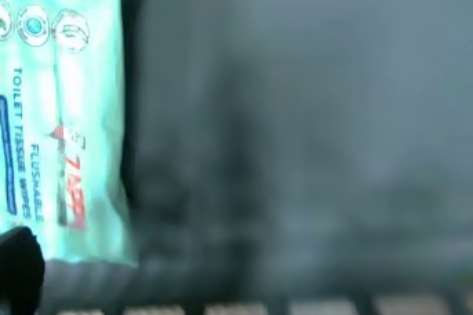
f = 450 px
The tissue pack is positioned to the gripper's left.
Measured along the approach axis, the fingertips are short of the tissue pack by 7.2 centimeters.
